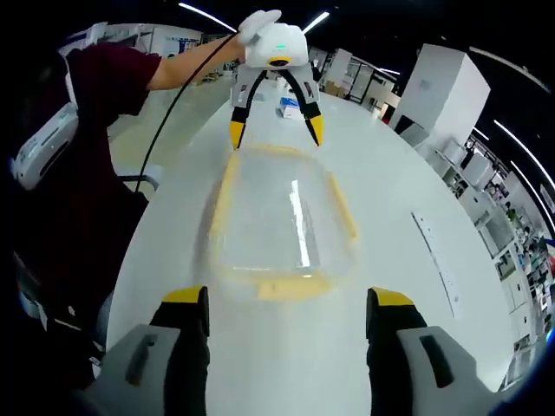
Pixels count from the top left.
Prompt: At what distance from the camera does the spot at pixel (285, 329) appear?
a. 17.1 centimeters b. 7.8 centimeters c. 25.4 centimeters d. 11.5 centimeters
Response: a.

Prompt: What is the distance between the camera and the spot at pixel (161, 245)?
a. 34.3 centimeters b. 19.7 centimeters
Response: b.

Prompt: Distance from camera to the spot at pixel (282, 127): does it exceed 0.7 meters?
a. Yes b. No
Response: b.

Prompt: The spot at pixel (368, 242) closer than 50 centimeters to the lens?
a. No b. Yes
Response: b.

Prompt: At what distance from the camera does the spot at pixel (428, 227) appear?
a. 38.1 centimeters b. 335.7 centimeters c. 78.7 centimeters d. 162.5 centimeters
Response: a.

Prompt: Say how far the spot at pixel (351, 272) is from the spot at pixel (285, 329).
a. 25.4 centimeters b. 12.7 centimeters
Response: b.

